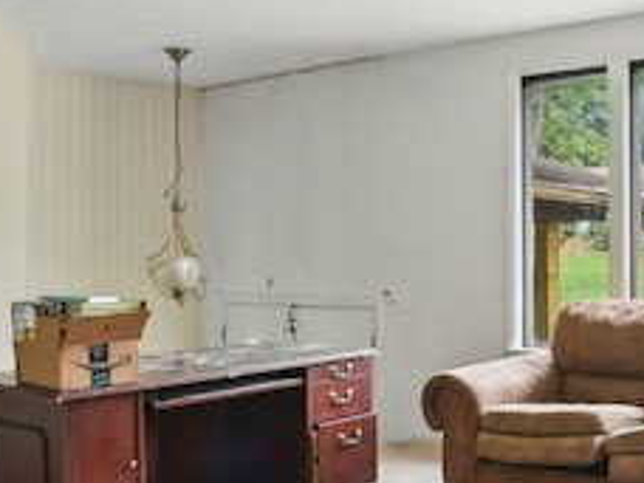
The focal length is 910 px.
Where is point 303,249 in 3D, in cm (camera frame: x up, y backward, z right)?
(-6, -644, -9)

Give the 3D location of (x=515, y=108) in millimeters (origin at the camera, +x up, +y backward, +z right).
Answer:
(771, -5193, 1123)

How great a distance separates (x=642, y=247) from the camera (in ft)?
15.4

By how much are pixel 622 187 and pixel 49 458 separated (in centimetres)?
303

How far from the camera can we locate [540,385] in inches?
161

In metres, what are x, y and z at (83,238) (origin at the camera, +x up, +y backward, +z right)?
(0.01, -6.62, -1.50)

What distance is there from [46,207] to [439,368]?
277cm

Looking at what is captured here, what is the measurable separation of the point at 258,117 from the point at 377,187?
1.25m

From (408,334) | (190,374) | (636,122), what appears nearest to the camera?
(190,374)

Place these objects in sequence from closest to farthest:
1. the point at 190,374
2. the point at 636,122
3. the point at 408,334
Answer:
the point at 190,374, the point at 636,122, the point at 408,334

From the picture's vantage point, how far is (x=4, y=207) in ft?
17.1

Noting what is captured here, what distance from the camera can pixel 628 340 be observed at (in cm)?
399

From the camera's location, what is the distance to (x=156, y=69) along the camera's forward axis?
6.54 meters

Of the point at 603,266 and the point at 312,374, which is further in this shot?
the point at 603,266

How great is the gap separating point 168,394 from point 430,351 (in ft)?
7.61

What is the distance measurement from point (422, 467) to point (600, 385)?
1238mm

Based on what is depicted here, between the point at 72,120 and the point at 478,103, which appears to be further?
the point at 72,120

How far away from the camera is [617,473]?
3.21m

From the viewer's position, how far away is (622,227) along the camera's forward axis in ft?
15.5

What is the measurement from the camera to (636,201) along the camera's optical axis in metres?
4.73

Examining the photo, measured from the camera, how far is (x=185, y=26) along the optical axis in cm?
535

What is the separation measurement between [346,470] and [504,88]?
8.01ft

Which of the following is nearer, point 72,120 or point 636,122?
point 636,122
